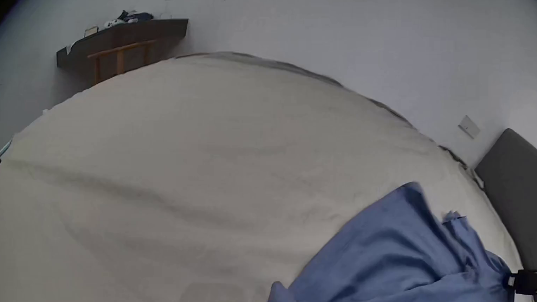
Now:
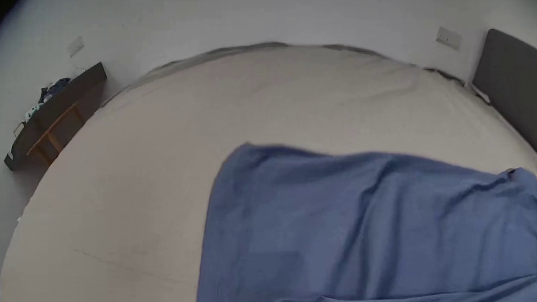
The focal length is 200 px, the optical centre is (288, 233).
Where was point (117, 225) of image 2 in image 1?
[228, 138]
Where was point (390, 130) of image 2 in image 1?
[399, 170]
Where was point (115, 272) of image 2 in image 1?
[227, 159]
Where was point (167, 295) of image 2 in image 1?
[274, 182]
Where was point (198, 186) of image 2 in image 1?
[293, 145]
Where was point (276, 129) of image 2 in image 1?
[337, 141]
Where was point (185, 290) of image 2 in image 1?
[287, 184]
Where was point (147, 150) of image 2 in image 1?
[247, 110]
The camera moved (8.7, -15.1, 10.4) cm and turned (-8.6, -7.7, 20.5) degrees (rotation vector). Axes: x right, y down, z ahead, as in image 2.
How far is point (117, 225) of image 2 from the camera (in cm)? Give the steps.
Same point in image 1: (228, 138)
Lens distortion: too large to triangulate
Estimated depth ≈ 17.9 cm
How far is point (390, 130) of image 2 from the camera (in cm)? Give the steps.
Same point in image 1: (399, 170)
Lens distortion: too large to triangulate
Estimated depth ≈ 25.8 cm
